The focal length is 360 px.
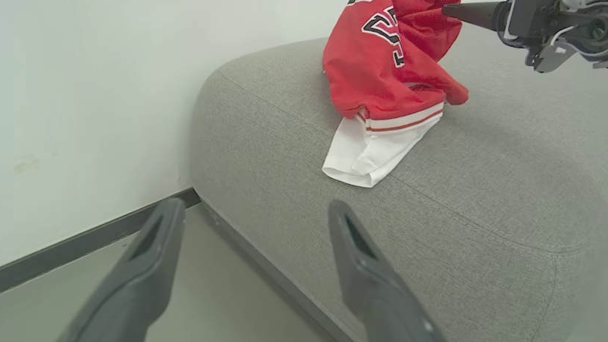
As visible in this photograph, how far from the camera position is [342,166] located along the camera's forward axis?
419mm

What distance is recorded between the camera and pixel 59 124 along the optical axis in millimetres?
485

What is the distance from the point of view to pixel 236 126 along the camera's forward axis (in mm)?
520

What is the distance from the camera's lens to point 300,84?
50.9cm

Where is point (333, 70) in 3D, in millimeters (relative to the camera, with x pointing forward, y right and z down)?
(439, 34, -117)

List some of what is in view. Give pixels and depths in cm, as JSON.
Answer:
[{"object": "jersey", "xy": [385, 49], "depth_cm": 39.3}, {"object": "seat", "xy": [517, 159], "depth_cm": 42.6}]

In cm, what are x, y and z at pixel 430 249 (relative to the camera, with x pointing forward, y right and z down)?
(36.9, 12.4, 7.8)

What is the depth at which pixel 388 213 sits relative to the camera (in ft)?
1.291

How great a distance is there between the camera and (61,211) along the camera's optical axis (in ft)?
1.801

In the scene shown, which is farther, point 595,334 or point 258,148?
point 595,334

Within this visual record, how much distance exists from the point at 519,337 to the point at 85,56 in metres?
0.605

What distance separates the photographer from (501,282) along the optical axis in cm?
34.2

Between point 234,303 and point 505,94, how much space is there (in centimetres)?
52.7

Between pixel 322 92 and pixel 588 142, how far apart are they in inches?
13.09

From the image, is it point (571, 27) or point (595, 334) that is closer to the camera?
point (571, 27)

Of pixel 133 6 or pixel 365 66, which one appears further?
pixel 133 6

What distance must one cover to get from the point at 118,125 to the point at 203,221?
274 mm

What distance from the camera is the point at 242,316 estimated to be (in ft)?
1.919
